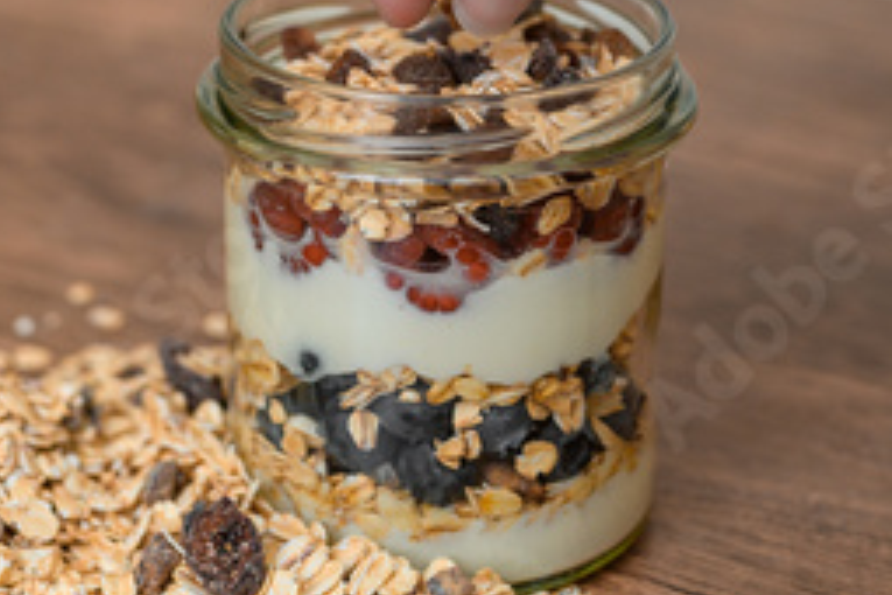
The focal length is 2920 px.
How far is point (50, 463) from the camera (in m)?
0.52
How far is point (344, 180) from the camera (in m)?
0.47
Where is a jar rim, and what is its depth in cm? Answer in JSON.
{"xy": [463, 99], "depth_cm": 45.9}
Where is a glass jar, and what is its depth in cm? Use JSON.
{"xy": [446, 281], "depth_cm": 46.5}
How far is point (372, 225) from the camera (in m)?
0.47
